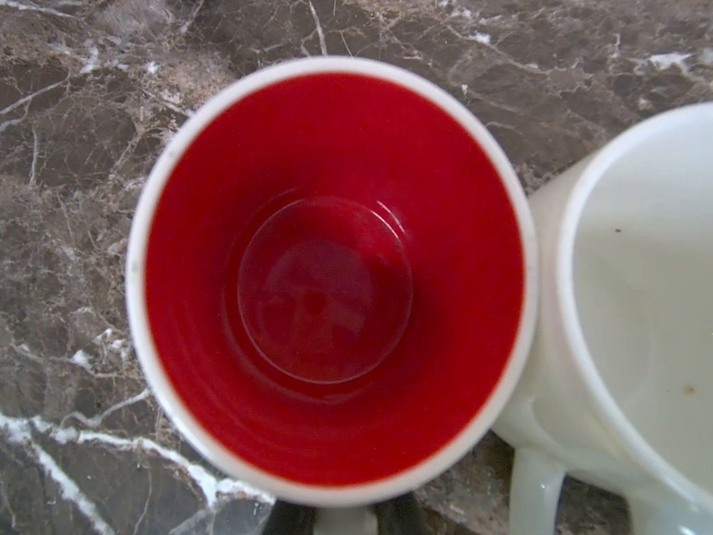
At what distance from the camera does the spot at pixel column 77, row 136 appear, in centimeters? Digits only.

18.8

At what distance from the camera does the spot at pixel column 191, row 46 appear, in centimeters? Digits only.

19.8

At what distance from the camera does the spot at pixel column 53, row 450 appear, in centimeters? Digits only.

14.7

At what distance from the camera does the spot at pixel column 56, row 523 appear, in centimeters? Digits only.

14.0

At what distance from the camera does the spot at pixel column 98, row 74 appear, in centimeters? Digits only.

19.8

